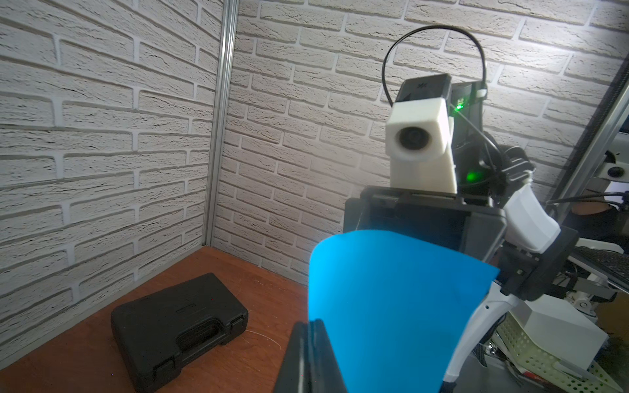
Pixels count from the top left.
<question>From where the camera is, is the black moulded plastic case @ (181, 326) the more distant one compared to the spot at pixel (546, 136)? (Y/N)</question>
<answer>N</answer>
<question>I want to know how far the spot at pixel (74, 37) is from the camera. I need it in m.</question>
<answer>0.391 m</answer>
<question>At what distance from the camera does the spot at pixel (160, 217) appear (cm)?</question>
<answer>67.6 cm</answer>
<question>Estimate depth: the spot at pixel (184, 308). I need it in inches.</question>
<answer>20.2 in</answer>
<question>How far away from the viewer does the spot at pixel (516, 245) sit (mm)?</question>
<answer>353 mm</answer>
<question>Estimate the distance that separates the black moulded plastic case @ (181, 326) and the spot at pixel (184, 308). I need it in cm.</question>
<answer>4.7 cm</answer>
